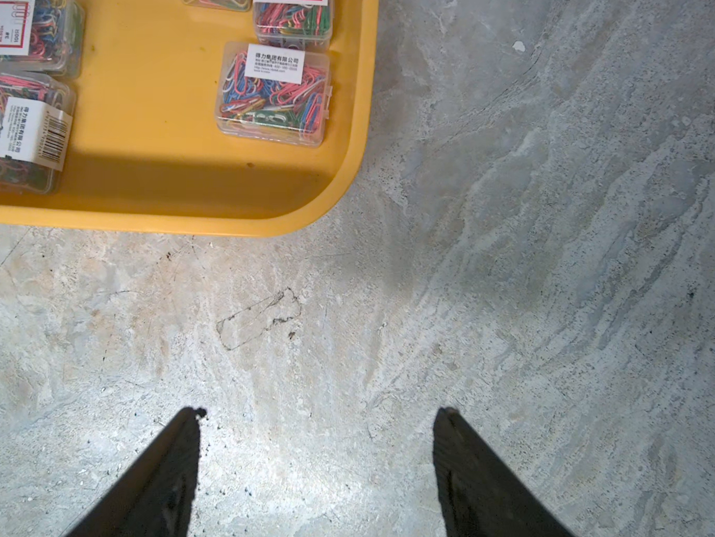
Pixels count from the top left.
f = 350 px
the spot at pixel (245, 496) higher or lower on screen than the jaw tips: Lower
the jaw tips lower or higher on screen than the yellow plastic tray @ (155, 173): Lower
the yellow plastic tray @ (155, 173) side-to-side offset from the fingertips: Left: 10.8 centimeters
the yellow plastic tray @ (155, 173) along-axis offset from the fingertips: 16.7 centimeters
